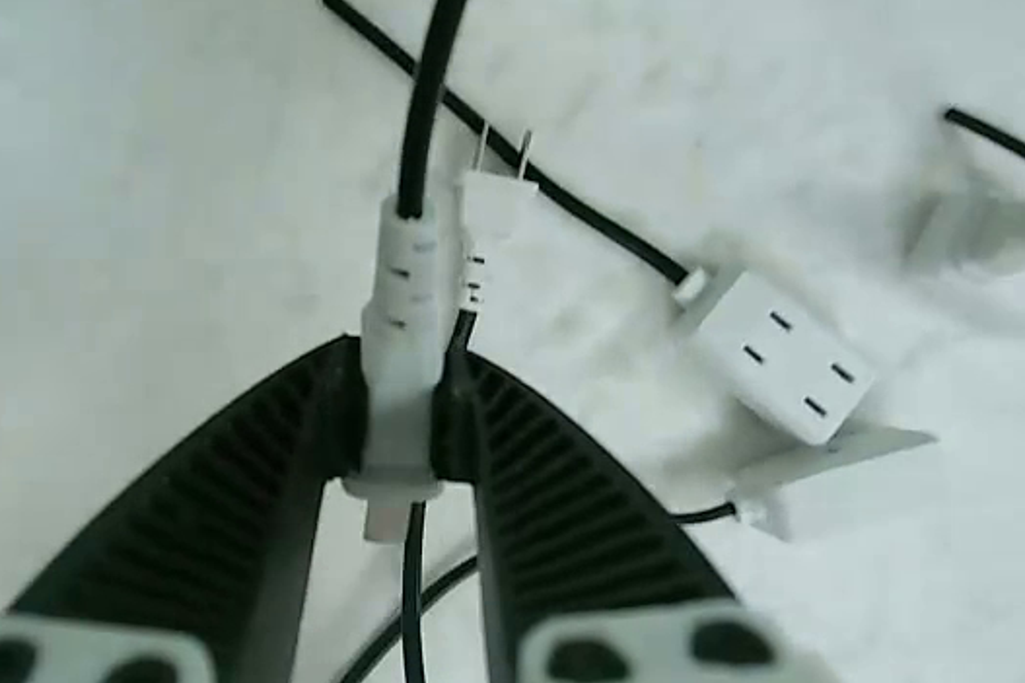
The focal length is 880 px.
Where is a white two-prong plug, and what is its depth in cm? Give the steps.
Position in the image: (493, 199)
Edge pixels: (462, 206), (515, 229)
Size in the image = sqrt((515 - 462)**2 + (229 - 206)**2) = 58 px
Physical size ~ 1.7 cm
Distance from the camera = focal length * physical size / size in the image = 880 * 1.7 / 58 = 25.8 cm
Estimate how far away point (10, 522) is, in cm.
24.3
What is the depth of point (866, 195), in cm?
26.6
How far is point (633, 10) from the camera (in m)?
0.265
